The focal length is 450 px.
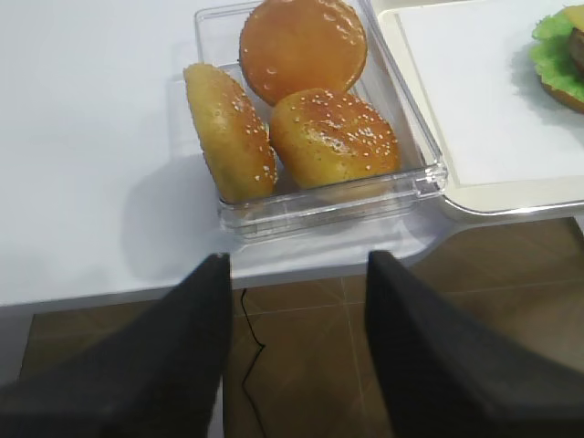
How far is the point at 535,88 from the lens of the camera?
36.0cm

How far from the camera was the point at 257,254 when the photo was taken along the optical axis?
0.290 meters

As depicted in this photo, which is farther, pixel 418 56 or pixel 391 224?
pixel 418 56

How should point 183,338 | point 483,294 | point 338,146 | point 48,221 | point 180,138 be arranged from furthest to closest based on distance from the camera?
1. point 483,294
2. point 180,138
3. point 48,221
4. point 338,146
5. point 183,338

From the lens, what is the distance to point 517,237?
3.507ft

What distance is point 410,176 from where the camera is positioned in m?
0.262

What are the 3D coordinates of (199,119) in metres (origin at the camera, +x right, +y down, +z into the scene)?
(-0.049, -0.041, 0.236)

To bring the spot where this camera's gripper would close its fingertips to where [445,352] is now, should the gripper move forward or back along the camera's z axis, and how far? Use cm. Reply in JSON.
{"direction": "back", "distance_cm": 5.1}

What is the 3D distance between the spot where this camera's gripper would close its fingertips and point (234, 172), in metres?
0.130

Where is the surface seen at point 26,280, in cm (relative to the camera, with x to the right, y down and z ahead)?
(-17.1, 5.3, 28.9)

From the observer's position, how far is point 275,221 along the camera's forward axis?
0.842 ft

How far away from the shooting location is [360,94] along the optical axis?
1.180ft

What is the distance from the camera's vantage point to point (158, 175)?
0.331 m

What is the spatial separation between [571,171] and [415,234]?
0.406 feet

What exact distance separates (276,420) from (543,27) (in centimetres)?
84.2

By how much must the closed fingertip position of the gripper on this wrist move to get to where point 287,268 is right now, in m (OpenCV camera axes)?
(-0.004, 0.017, 0.163)

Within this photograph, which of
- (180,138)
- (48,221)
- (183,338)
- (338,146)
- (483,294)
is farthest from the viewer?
(483,294)

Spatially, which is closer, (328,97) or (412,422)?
(412,422)

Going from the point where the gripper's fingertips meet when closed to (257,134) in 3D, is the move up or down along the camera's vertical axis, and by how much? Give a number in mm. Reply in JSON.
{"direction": "up", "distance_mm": 64}

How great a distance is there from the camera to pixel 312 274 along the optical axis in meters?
0.289

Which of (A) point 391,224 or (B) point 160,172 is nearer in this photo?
(A) point 391,224

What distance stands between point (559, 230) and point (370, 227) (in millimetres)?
973

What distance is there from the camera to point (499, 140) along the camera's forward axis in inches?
13.09

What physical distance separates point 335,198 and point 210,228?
0.309ft

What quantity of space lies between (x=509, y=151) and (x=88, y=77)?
0.351 m

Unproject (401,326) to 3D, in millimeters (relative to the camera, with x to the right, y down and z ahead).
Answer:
(22, 26, 90)
